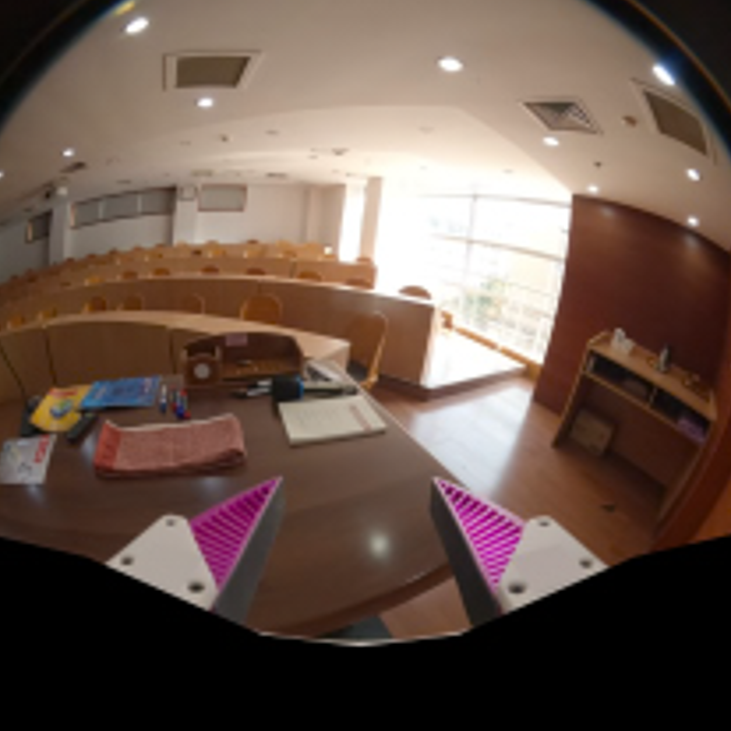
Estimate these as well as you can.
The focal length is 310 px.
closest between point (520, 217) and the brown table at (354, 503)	the brown table at (354, 503)
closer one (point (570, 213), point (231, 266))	point (570, 213)
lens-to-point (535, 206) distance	3.56 m
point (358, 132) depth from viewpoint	2.41 m
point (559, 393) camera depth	3.06 m
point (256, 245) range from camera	5.22 m
